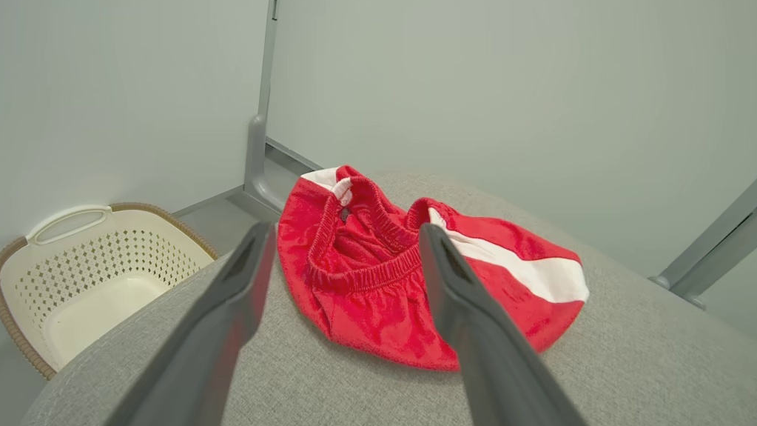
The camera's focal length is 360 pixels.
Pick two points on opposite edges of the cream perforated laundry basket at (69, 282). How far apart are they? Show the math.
Actual size ≈ 25.7 cm
Edge pixels: (6, 328), (166, 212)
Size in the image = √((166 - 6)² + (328 - 212)²) = 198 px
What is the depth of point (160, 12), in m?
0.477
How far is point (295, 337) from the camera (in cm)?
24.1
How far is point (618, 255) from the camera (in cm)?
66.5
